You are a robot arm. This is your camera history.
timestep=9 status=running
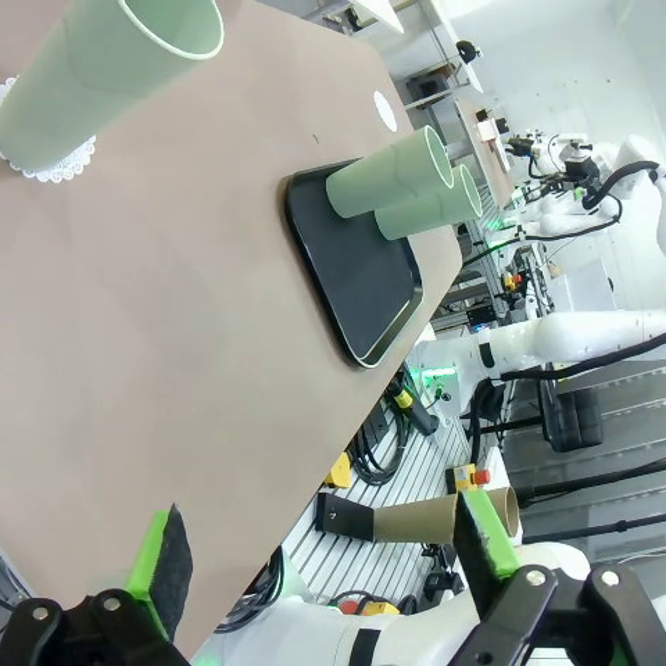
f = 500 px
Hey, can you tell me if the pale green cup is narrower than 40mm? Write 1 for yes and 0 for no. 0
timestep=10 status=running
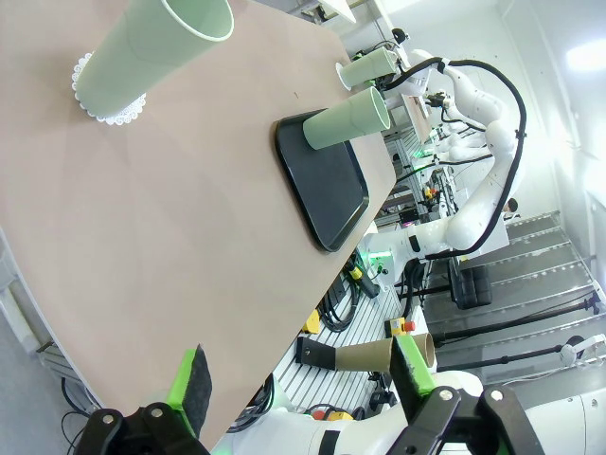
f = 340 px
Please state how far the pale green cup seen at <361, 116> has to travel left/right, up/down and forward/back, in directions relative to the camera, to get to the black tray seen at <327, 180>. 53mm left, 99mm down, 124mm forward
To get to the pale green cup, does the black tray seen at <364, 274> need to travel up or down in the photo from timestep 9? up
